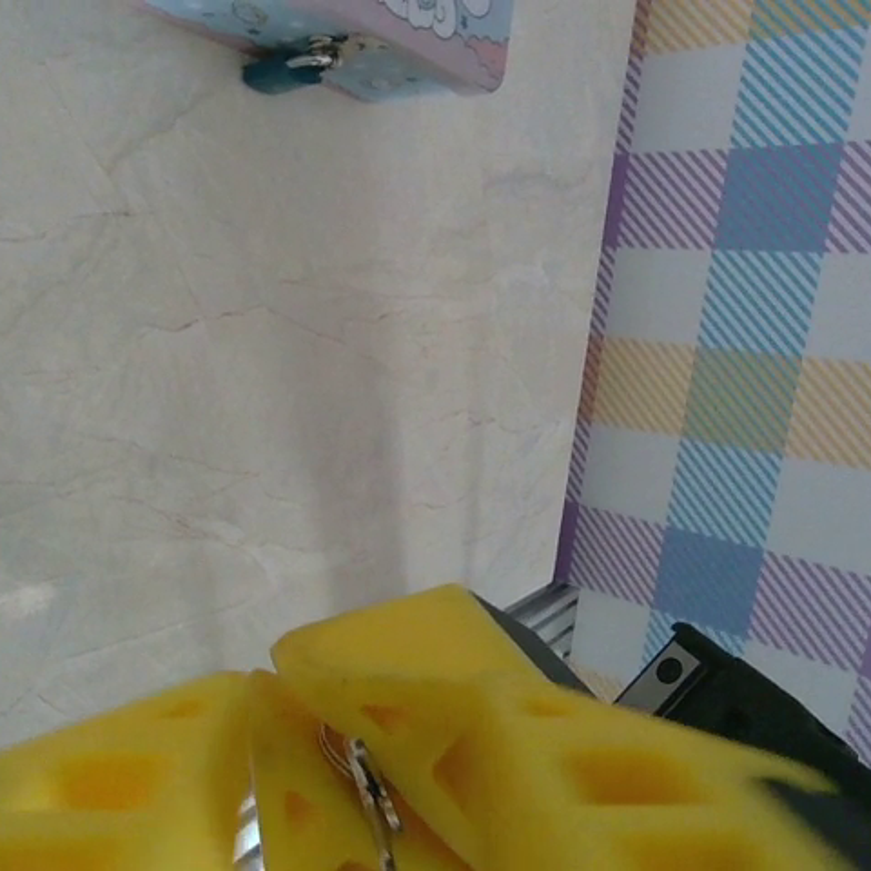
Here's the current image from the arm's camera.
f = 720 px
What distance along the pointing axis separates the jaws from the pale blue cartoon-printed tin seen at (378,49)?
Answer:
259 mm
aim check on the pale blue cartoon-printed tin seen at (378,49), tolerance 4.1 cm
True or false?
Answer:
false
